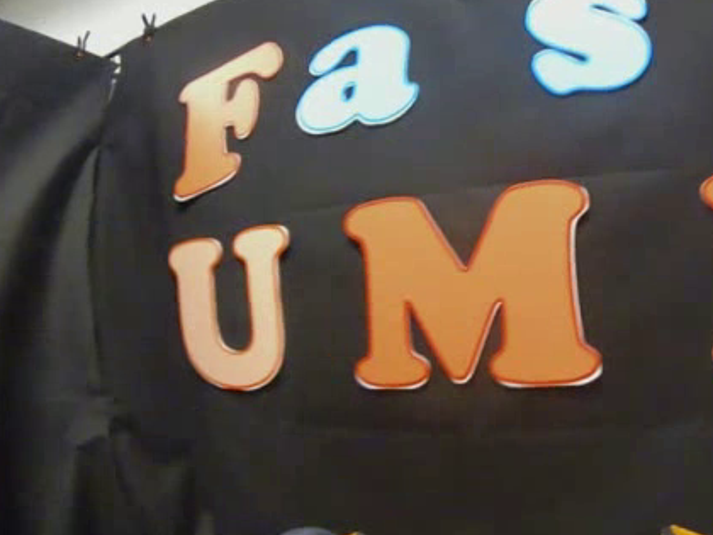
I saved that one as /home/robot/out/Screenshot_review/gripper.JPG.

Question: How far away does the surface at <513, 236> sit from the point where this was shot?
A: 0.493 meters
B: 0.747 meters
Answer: B

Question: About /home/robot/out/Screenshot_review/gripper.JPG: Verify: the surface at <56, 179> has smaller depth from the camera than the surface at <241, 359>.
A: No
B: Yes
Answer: A

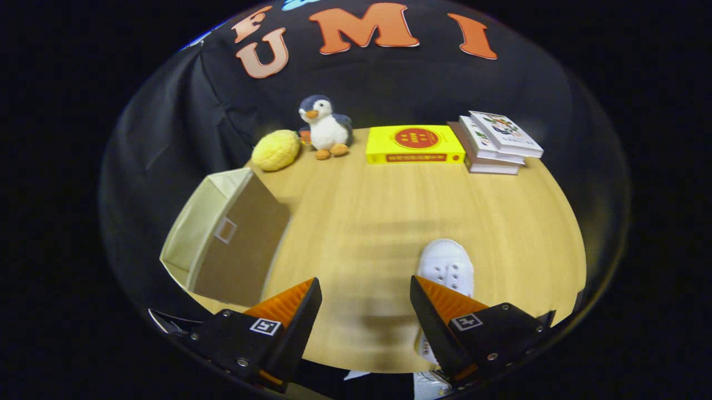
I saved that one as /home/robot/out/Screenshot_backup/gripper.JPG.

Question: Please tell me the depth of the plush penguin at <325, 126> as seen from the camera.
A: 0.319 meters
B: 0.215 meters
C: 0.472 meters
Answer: C

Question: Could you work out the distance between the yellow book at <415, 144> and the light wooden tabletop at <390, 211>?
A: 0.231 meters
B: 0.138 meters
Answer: A

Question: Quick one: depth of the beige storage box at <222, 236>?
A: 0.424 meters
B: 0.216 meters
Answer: B

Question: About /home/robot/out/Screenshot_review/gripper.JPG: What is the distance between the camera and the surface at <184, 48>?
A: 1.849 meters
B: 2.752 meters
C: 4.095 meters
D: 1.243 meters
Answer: D

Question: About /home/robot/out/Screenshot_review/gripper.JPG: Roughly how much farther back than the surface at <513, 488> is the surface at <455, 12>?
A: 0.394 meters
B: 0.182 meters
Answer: B

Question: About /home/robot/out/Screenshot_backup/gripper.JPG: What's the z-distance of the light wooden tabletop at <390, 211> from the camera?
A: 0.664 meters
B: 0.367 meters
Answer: B

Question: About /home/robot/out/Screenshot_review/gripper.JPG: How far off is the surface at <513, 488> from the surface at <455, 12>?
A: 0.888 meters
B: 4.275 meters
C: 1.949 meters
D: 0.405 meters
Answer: A

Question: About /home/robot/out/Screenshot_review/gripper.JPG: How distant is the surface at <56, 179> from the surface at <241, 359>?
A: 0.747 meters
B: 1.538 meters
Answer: A

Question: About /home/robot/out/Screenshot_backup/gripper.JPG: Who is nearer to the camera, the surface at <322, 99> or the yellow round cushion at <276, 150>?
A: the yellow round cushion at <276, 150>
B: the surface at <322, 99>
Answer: B

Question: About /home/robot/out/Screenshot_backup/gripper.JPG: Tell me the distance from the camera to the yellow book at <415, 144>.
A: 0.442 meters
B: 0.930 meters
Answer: A

